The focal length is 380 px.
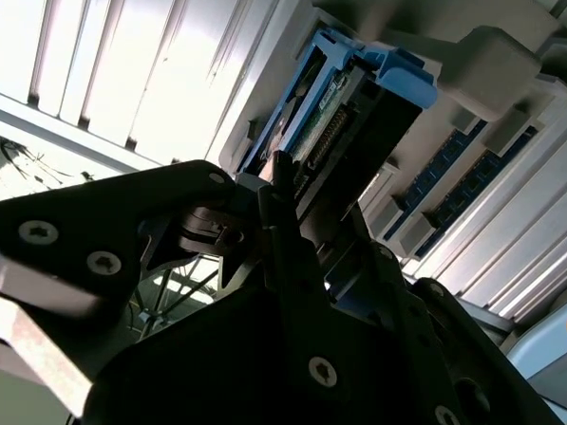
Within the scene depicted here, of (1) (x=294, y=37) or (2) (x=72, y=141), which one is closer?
(1) (x=294, y=37)

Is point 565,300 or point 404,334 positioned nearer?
point 404,334

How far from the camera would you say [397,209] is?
31.6cm

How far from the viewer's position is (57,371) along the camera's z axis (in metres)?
0.06

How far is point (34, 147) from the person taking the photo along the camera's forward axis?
12.09 inches

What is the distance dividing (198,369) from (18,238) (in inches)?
1.57

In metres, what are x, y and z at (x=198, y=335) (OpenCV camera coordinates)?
(-0.016, 0.023, 0.070)

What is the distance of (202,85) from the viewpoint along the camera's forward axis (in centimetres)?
29.0

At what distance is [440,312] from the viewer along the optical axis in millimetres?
116

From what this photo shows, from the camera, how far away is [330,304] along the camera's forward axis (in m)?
0.08

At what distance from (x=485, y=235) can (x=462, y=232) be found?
0.02 metres

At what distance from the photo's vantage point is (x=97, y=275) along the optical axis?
67 mm

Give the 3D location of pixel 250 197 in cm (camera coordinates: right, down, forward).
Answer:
(-1.1, -0.5, 12.1)

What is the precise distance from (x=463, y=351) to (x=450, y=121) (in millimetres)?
239

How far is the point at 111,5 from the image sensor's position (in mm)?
261

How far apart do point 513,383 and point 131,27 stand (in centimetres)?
29.9

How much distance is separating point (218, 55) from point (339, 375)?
0.867 ft

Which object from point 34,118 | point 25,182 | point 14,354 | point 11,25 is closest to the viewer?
point 14,354

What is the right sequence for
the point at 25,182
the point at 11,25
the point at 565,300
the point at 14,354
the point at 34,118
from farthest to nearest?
1. the point at 25,182
2. the point at 565,300
3. the point at 34,118
4. the point at 11,25
5. the point at 14,354

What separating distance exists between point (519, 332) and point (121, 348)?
0.47 metres

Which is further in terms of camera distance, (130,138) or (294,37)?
(130,138)

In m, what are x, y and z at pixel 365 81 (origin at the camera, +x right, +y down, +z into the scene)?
(0.027, -0.043, 0.124)

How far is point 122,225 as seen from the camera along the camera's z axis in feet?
0.26
